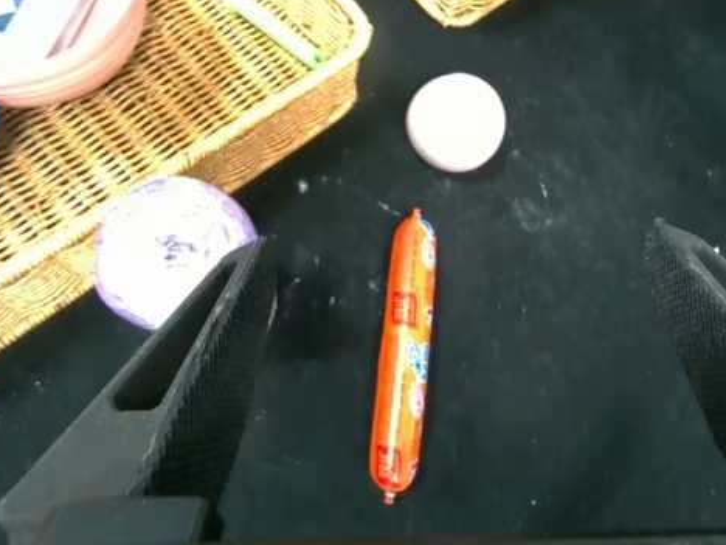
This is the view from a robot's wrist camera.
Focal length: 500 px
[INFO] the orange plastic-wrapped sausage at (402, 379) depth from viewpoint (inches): 11.5
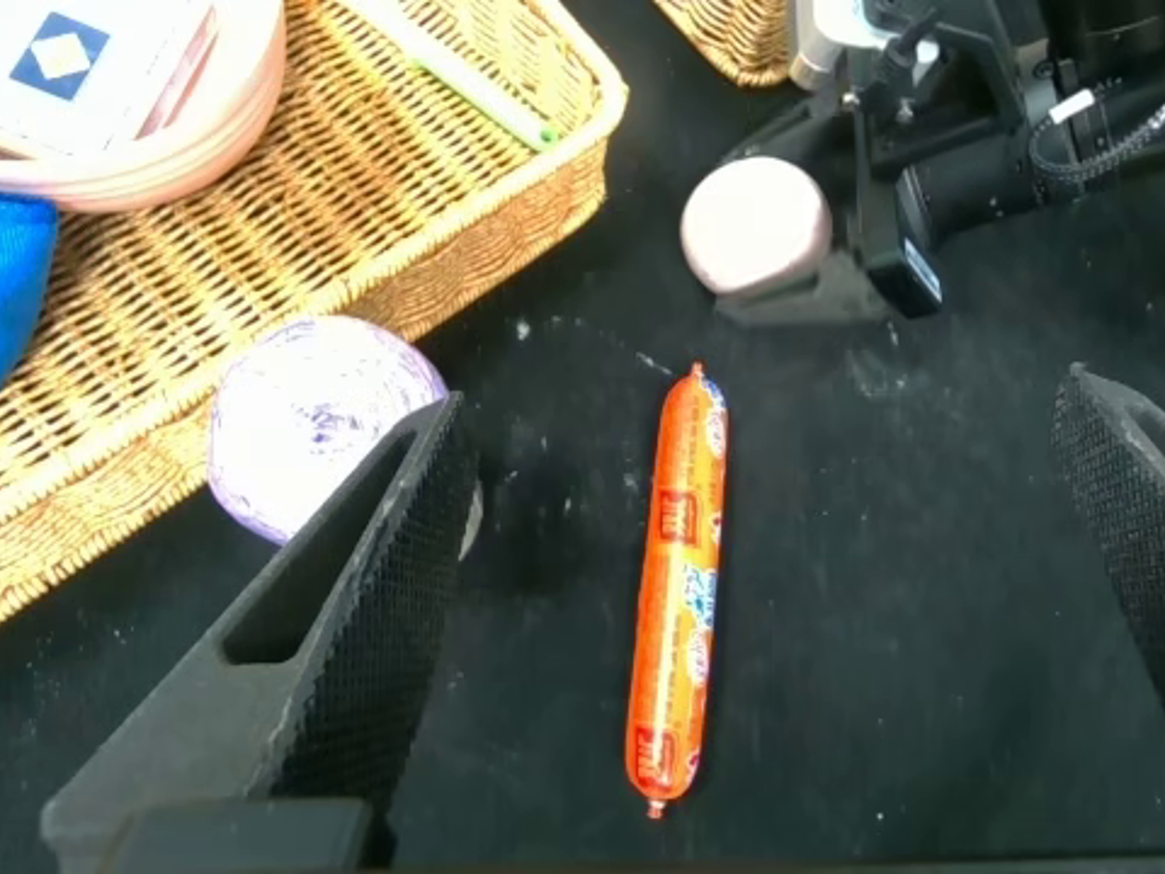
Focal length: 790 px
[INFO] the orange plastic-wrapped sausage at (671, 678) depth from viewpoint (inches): 11.5
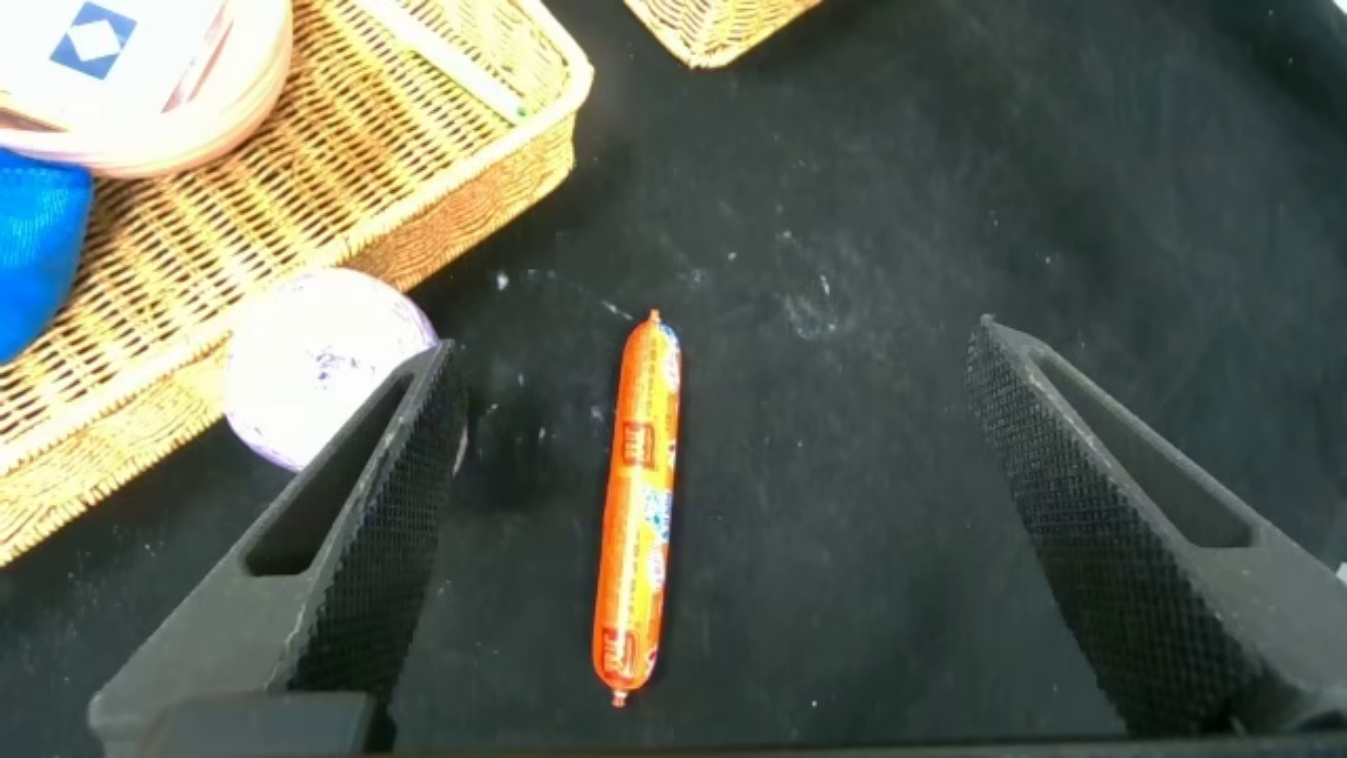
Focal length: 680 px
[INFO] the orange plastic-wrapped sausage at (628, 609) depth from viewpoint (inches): 11.3
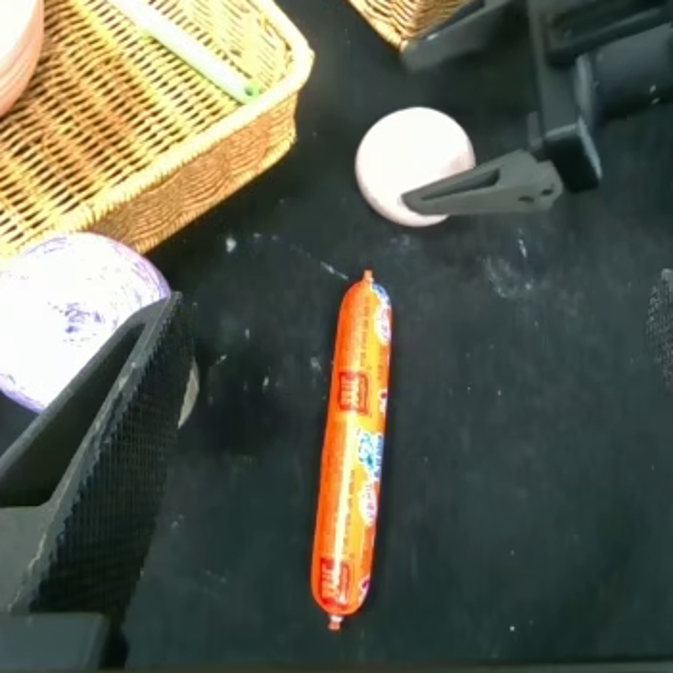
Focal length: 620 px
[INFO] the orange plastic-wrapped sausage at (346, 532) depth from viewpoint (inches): 11.4
